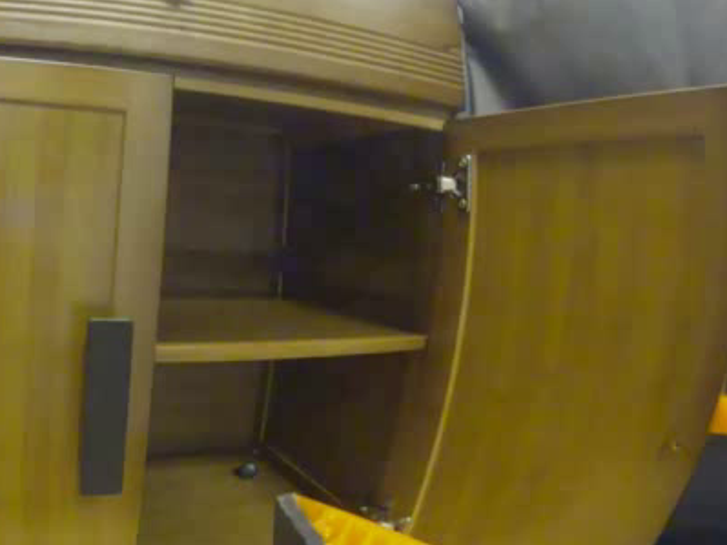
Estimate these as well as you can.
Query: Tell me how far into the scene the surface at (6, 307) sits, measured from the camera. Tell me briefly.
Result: 31.3 cm, roughly.
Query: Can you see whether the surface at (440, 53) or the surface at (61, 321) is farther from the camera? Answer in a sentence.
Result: The surface at (440, 53) is the more distant one.
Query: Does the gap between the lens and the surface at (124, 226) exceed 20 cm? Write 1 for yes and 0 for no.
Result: 1
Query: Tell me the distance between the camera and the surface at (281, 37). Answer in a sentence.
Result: The depth is 42.3 cm.
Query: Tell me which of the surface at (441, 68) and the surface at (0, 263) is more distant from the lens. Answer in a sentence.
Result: The surface at (441, 68) is the more distant one.
